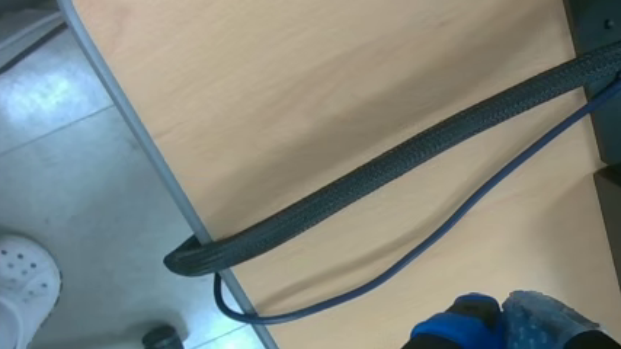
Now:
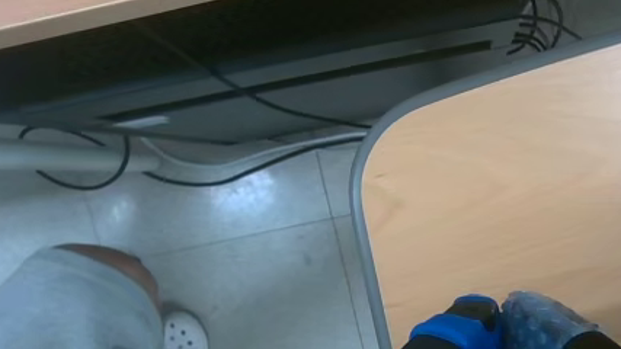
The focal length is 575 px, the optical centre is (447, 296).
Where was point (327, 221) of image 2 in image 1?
hidden
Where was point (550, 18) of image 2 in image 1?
out of view
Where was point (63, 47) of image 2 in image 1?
out of view
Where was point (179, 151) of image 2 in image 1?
out of view
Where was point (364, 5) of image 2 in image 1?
out of view
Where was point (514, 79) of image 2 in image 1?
out of view
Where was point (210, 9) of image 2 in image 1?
out of view
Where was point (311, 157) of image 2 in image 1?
hidden
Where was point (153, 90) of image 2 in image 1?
out of view
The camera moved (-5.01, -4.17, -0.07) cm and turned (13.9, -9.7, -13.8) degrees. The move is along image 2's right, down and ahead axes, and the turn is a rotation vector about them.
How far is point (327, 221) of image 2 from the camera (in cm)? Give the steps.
Match in image 1: hidden, so can't triangulate
Estimated depth ≈ 111.1 cm
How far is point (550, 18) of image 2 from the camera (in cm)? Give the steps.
Match in image 1: out of view, so can't triangulate
Estimated depth ≈ 102.7 cm
